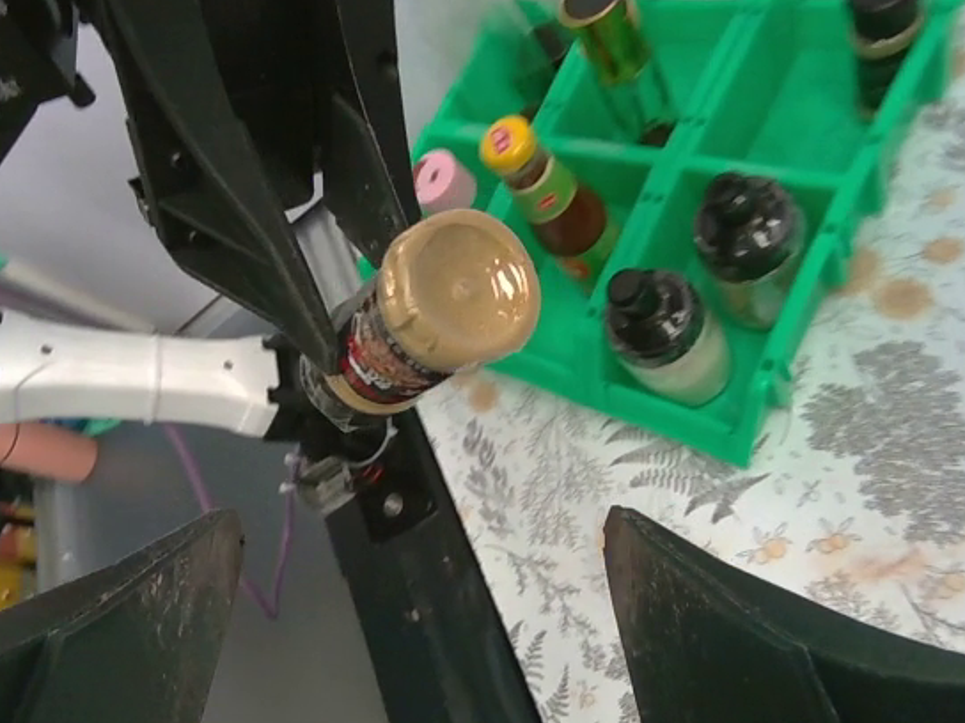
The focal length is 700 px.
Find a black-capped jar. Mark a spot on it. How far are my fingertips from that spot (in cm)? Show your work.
Where the fingertips would meet: pixel (421, 521), depth ≈ 14.9 cm
Black-capped jar: pixel (749, 220), depth ≈ 38.8 cm
Forward = object depth − fingertip depth = 38.8 − 14.9 = 23.9 cm
Right of the fingertips ≈ 18.2 cm
Down from the fingertips ≈ -13.8 cm
Straight-line distance = √(forward² + right² + down²) = √(23.9² + 18.2² + (-13.8)²) = 33.1 cm
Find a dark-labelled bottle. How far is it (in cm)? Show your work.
Location: (563, 209)
Edges: (528, 219), (576, 177)
Size in pixels = √((576 − 528)² + (219 − 177)²) = 64 px
Physical size ≈ 3.9 cm
Distance = focal length × physical size ÷ size in pixels = 700 × 3.9 ÷ 64 = 42.7 cm
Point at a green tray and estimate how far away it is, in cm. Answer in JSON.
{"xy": [760, 69], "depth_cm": 49.8}
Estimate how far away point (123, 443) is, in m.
0.885
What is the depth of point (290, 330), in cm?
22.5
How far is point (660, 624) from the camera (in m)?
0.113
